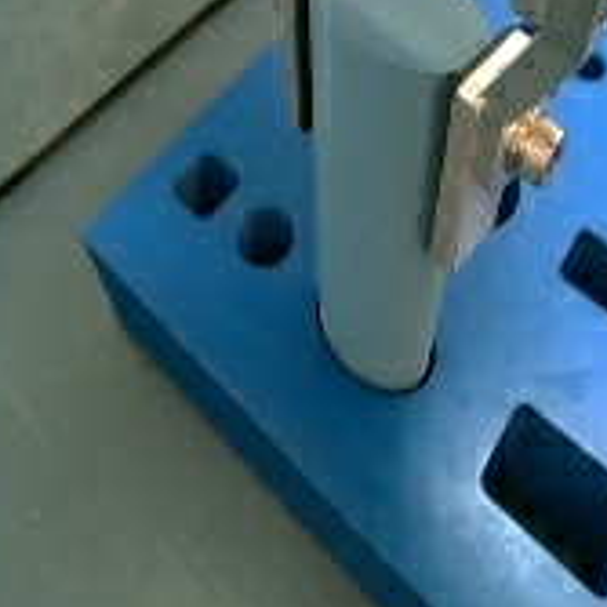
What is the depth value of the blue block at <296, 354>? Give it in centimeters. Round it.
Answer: About 19 cm.
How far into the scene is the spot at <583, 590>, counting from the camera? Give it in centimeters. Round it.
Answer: About 16 cm from the camera.
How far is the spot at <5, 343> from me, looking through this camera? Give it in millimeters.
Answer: 266 mm or so.
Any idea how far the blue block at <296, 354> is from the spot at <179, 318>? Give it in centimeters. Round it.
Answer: Straight line: 4 cm.
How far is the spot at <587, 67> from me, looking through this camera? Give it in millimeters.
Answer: The camera is 256 mm from the spot at <587, 67>.
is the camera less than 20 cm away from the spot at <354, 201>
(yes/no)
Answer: Yes.
